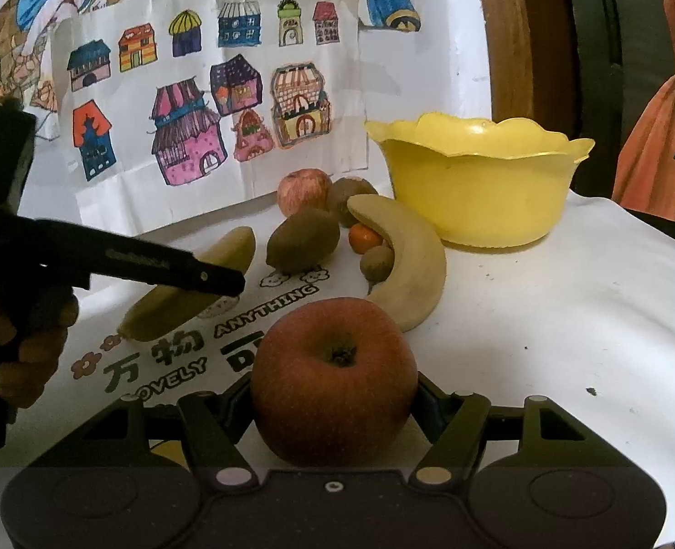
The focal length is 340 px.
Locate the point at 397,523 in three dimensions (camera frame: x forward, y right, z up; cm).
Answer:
(4.2, 0.9, -3.8)

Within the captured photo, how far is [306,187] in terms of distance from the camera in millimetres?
359

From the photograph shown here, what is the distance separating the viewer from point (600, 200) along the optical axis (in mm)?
373

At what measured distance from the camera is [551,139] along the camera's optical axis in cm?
32.2

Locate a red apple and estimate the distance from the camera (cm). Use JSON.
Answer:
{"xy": [335, 379], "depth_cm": 10.3}

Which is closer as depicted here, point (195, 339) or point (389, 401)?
point (389, 401)

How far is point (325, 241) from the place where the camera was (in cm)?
28.3

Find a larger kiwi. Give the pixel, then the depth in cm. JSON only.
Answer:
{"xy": [303, 240], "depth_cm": 27.5}

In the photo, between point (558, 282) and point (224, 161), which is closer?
point (558, 282)

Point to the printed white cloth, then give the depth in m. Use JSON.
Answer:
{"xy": [559, 347], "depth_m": 0.183}

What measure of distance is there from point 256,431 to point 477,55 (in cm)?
62.1

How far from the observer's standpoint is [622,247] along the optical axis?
27.3 cm

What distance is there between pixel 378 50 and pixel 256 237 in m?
0.321

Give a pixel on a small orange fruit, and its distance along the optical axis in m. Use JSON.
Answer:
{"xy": [365, 237], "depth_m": 0.303}

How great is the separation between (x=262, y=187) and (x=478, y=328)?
290mm

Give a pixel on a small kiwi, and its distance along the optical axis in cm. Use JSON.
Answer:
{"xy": [376, 260], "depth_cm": 26.3}

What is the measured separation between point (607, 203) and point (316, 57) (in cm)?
44.1

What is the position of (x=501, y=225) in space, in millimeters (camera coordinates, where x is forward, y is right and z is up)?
(251, 132, 41)

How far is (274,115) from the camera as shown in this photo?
0.365 m

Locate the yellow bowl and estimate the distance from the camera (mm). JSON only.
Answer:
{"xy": [481, 201], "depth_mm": 238}

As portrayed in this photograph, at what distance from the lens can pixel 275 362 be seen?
0.109m

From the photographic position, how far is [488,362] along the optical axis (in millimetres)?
185

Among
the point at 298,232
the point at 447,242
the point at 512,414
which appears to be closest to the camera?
the point at 512,414
